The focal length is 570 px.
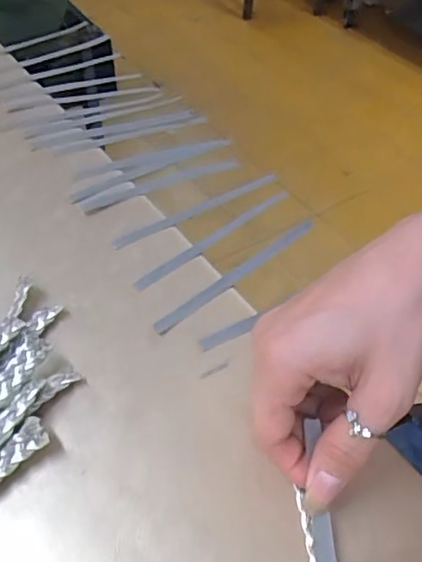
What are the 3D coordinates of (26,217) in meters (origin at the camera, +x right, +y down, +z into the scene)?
(-0.123, -0.042, 0.383)

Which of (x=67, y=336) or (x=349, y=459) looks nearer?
(x=349, y=459)

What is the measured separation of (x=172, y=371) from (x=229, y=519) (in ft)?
0.277

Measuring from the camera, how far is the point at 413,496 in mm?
264

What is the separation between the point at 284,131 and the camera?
1732mm

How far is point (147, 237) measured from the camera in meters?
0.375

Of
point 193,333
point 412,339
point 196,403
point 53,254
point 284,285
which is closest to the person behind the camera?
point 412,339

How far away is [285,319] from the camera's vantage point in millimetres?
250

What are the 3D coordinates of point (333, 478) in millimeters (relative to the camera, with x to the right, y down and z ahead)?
(53, 85, 243)

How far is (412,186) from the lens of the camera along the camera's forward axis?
1655 mm

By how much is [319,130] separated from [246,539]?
1.674 m

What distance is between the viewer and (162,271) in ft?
1.163

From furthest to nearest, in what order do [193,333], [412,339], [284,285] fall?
[284,285]
[193,333]
[412,339]

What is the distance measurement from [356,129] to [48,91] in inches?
59.46

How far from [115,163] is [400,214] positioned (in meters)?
1.388

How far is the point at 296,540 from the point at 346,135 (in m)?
1.701

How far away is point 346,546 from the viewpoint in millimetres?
253

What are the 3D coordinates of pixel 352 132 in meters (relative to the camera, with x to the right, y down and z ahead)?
(0.461, -0.482, 1.817)

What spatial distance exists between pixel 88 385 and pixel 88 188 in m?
0.160

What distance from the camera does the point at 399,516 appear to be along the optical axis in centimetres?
25.9

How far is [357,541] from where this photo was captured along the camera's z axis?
10.02 inches

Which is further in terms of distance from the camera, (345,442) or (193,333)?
(193,333)

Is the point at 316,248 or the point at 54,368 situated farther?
the point at 316,248
